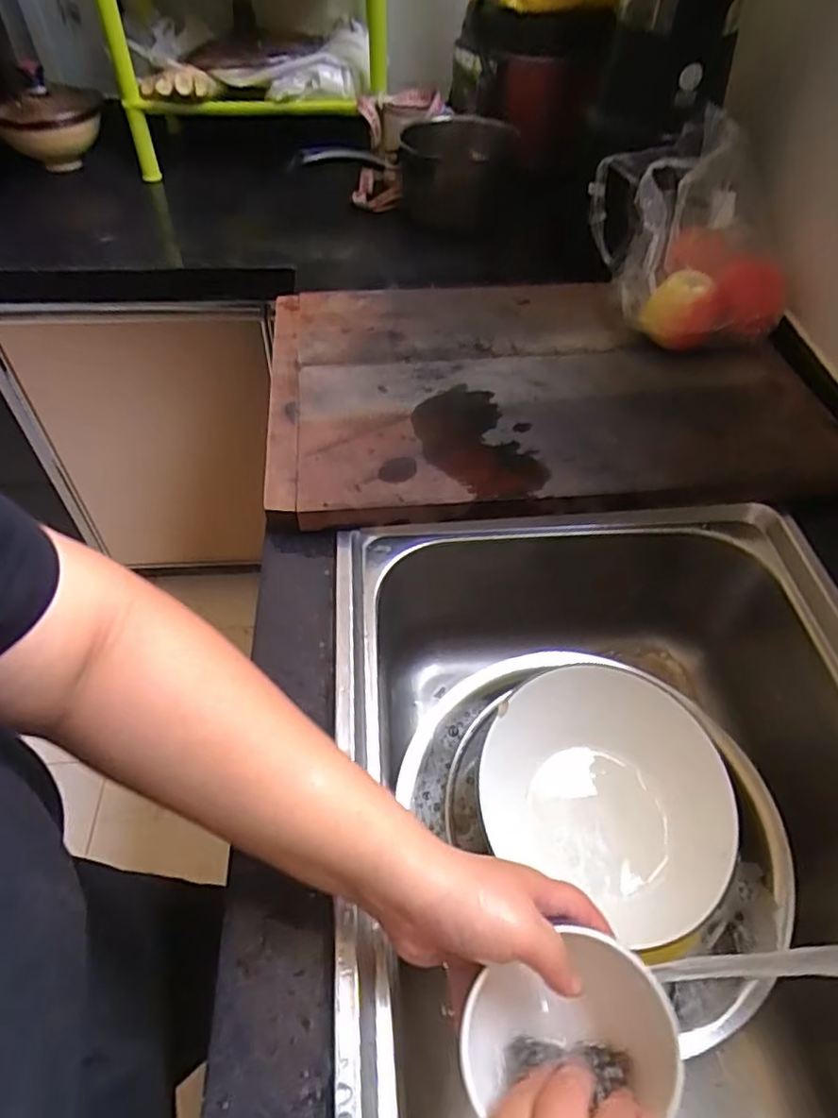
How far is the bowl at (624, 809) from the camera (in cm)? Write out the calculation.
Edge pixels: (498, 712), (732, 878)
True span ≈ 22.2 cm
Apparent span = √((732 − 498)² + (878 − 712)²) = 287 px
Focal length ≈ 650 px
Depth = focal length × true span / apparent span = 650 × 22.2 / 287 = 50.3 cm
